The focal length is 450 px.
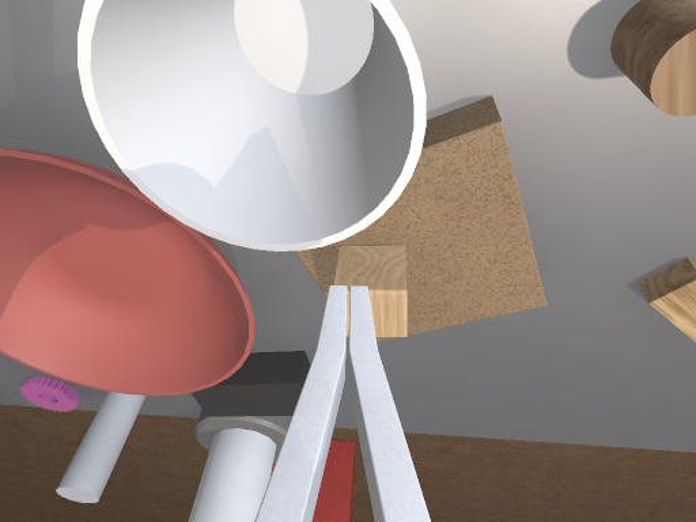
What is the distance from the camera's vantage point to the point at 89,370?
1.007 ft

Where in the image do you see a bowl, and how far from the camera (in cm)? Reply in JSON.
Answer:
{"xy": [112, 283], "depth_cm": 28.8}

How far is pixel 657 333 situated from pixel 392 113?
0.826ft

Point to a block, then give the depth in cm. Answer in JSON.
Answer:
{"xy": [258, 386], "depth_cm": 31.5}

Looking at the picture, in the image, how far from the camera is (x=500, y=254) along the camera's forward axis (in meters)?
0.219

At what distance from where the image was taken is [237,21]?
6.96 inches

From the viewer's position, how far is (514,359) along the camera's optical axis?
31.5 centimetres

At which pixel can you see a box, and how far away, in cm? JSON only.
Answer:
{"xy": [454, 227], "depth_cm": 21.0}

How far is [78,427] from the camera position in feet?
6.287

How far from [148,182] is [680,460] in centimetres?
217.7

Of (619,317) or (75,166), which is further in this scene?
(619,317)

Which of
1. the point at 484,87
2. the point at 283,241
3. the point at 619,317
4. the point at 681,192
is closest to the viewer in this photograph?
the point at 283,241

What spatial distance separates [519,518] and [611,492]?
48.2 cm

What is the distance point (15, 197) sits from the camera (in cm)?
24.1

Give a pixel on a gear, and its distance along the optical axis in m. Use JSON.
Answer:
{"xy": [50, 393], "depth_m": 0.386}

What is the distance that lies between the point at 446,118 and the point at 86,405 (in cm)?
40.4

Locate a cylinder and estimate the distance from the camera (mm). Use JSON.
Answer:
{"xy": [659, 53], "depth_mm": 144}

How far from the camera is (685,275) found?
9.37 inches

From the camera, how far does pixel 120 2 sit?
105mm

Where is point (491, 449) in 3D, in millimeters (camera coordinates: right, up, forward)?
(557, -731, 1756)

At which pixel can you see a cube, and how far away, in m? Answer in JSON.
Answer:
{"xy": [381, 282], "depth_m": 0.201}

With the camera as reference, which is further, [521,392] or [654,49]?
[521,392]

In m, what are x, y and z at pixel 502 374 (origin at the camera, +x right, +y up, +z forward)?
(0.112, -0.082, 0.328)
